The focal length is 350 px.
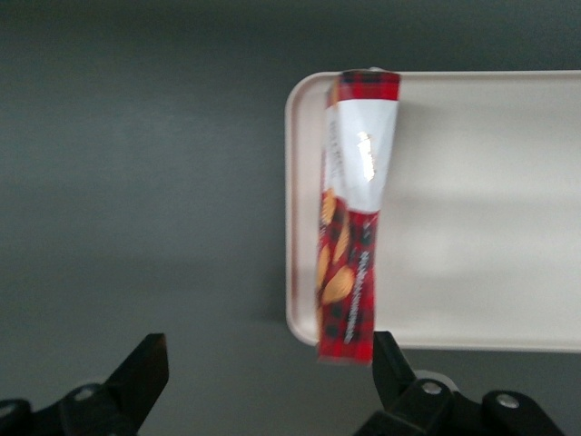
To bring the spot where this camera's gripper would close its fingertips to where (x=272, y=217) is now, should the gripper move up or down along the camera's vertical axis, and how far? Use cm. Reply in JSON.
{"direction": "up", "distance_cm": 5.8}

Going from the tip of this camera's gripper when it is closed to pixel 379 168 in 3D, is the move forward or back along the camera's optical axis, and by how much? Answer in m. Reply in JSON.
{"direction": "forward", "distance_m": 0.062}

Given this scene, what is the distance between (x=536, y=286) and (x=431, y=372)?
141 millimetres

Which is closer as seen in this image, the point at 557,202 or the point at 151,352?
the point at 151,352

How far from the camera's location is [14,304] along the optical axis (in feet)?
1.285

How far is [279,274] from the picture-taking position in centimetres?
36.9

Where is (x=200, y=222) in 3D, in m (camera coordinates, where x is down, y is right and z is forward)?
(-0.001, -0.096, 0.363)

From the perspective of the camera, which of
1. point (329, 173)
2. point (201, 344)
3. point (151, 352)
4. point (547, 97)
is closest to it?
point (151, 352)

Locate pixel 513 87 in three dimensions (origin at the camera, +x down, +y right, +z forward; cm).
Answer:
(-12.4, 20.3, 32.2)

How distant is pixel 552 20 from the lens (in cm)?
31.1

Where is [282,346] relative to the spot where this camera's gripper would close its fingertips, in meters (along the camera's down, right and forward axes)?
(0.083, 0.001, 0.221)

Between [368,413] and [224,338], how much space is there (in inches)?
7.21

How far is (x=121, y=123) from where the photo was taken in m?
0.348

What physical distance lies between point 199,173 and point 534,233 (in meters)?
0.338

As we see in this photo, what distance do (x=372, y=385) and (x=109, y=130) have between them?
0.387 meters

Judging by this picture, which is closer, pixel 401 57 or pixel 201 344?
pixel 401 57

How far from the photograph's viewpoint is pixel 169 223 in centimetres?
36.5

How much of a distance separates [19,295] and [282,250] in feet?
0.982

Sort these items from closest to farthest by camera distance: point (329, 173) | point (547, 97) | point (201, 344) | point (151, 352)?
point (151, 352) < point (329, 173) < point (547, 97) < point (201, 344)

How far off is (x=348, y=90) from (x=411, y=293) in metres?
0.229

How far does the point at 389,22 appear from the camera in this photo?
318 millimetres

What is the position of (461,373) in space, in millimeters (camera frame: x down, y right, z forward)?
(164, 182, 379)

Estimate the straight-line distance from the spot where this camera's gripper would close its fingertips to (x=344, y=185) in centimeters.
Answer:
11.7

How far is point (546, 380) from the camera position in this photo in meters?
0.375

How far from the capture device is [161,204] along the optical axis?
361mm

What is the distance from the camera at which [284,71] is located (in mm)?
331
